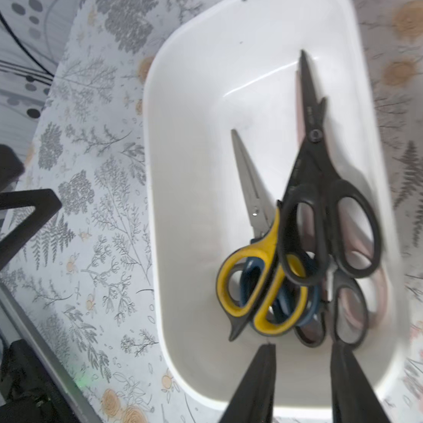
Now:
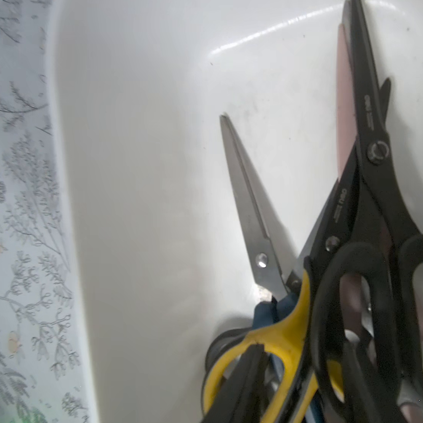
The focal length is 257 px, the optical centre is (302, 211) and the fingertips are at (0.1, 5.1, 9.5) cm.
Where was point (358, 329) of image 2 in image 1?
[313, 248]
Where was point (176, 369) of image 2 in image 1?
[201, 284]
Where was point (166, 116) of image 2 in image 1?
[199, 130]
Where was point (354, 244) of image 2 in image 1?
[301, 185]
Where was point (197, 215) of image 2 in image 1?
[216, 192]
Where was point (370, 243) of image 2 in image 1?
[310, 183]
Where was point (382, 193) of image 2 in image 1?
[319, 159]
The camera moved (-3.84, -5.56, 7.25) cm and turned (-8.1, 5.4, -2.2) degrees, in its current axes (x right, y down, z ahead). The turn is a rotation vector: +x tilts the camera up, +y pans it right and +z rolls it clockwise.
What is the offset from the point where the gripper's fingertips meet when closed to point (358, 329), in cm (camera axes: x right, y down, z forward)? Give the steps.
In image 1: (313, 248)
Lens distortion: small
With the camera's turn undone = (313, 248) rotated by (8.1, -5.4, 2.2) degrees = (288, 211)
Shift in y = 211 - 329 = -118 px
Pixels from centre = 211 - 211 = 0 px
Depth = (focal length * move down - pixels from centre * move ahead) / shift = (257 * (-5.56) - 0 * 7.25) / (-118) = (-1428.92 - 0) / (-118) = -1428.92 / (-118) = 12.1 cm
Right of the camera ≈ 2.6 cm
Down from the camera ≈ 5.2 cm
Offset = (right, down, depth) - fingertips = (2.6, 5.2, 12.1) - (0.1, 5.1, 9.5) = (2.5, 0.1, 2.6) cm
Between the fingers? no
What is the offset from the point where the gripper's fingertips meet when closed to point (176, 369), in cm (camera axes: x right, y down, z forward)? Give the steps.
In image 1: (201, 284)
Lens distortion: small
With the camera's turn undone = (201, 284) rotated by (8.1, -5.4, 2.2) degrees = (173, 244)
Shift in y = 244 - 369 = -125 px
Pixels from centre = 244 - 211 = 33 px
Depth = (focal length * move down - pixels from centre * move ahead) / shift = (257 * (-5.56) - 33 * 7.25) / (-125) = (-1428.92 - 239.25) / (-125) = -1668.17 / (-125) = 13.3 cm
Right of the camera ≈ -6.6 cm
Down from the camera ≈ 7.6 cm
Offset = (right, down, depth) - fingertips = (-6.6, 7.6, 13.3) - (0.1, 5.1, 9.5) = (-6.7, 2.5, 3.8) cm
Between the fingers? no
